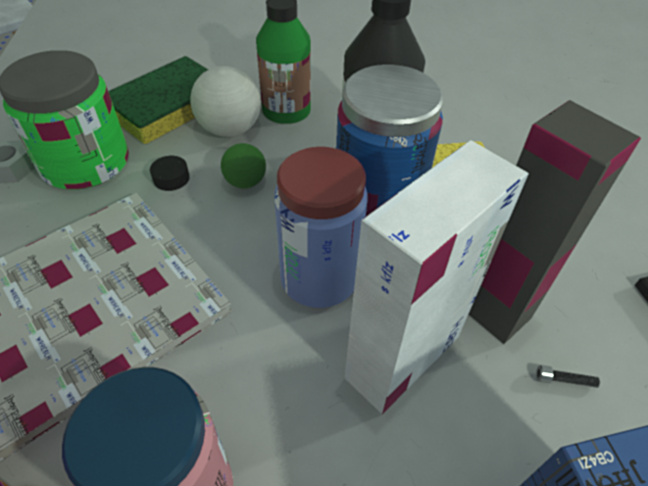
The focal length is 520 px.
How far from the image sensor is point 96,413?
24.3 centimetres

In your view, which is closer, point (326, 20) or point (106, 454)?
point (106, 454)

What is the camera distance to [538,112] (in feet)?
1.932

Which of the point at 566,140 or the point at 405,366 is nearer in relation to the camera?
the point at 566,140

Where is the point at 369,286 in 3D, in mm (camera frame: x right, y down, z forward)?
(24, 23, 275)

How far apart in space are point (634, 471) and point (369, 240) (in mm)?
137

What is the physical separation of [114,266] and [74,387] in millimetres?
104

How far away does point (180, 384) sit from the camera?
9.94 inches

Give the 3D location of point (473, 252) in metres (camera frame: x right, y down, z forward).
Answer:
(0.081, 0.005, 0.280)

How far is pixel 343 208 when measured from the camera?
1.081 feet

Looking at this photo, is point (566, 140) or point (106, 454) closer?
point (106, 454)

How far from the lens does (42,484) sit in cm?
32.9

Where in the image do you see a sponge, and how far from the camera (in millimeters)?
(157,99), 545 millimeters

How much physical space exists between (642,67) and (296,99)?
0.460 m

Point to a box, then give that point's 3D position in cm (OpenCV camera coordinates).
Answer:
[550, 212], at (13.1, -1.8, 29.7)

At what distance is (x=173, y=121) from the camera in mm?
546

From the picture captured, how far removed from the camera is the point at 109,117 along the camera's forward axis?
1.538 feet

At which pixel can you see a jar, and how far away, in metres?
(389, 127), 0.350 metres

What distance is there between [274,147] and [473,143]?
0.968ft

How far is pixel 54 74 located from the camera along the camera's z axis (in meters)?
0.438
